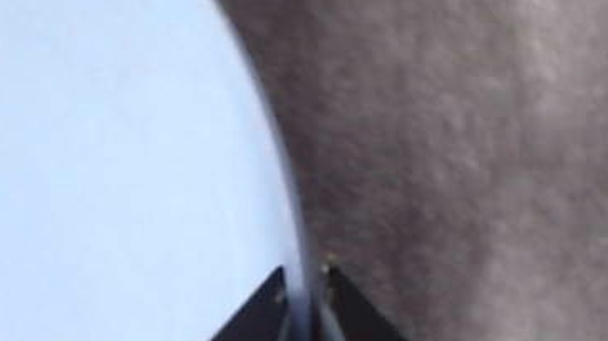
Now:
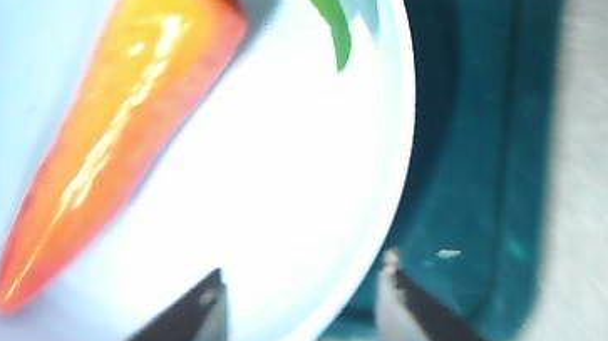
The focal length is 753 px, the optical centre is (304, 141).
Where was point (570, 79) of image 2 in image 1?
out of view
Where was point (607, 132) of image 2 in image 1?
out of view
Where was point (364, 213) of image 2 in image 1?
out of view
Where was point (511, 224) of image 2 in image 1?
out of view
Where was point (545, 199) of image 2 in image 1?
out of view
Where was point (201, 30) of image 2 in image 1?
out of view
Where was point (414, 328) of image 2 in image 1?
on the gripper
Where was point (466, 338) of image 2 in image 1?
on the gripper
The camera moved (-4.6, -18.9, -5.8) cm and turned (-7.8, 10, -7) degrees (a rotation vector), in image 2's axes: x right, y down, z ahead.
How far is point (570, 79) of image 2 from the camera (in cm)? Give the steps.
Match in image 1: out of view, so can't triangulate
Estimated depth ≈ 22.6 cm
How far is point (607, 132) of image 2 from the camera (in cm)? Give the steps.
Match in image 1: out of view, so can't triangulate
Estimated depth ≈ 22.3 cm
